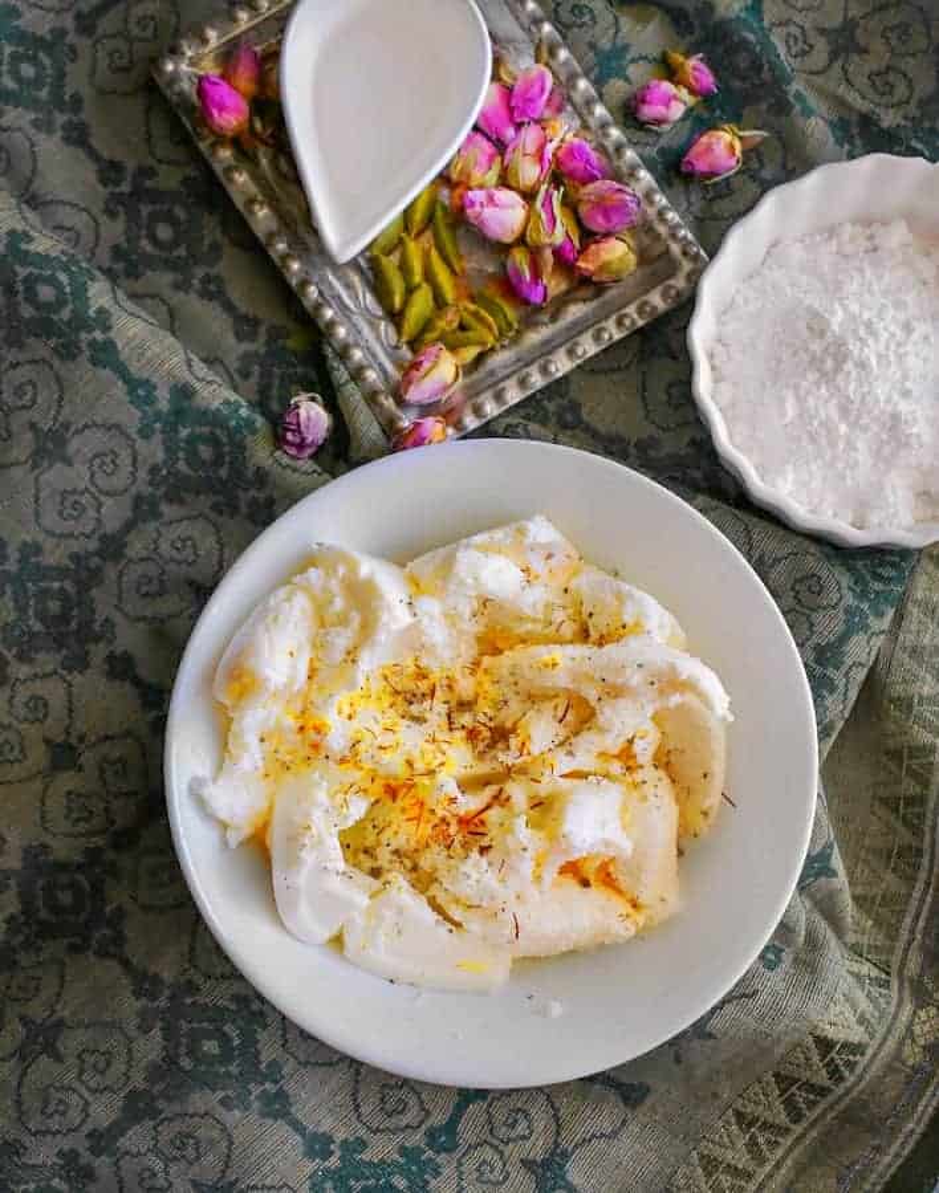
200 millimetres of clearance, enough for the white dessert in bowl at pixel column 466, row 756? (Y/N)

Y

Does the white serving bowl at pixel column 712, row 864 stretch wider than 70 millimetres? (Y/N)

Y

What is the longest measurement of the pink rose bud at pixel column 719, row 153, in mm?

Approximately 24 millimetres.

Estimate the pink rose bud at pixel column 719, row 153's real width, not how big it looks in the image. Report lengths in mm.

Approximately 13 millimetres.

How far apart are the white dessert in bowl at pixel column 466, row 756 and the pink rose bud at pixel column 719, row 153 in real space, point to point, in mm?

Roughly 179 millimetres in a straight line.

Hey, how wide's the bowl rim at pixel column 429, row 1063, in mm?

Around 152 millimetres across.

How far is the bowl rim at pixel column 429, row 1063 from me, looking through this camera, in mm?

475 millimetres.

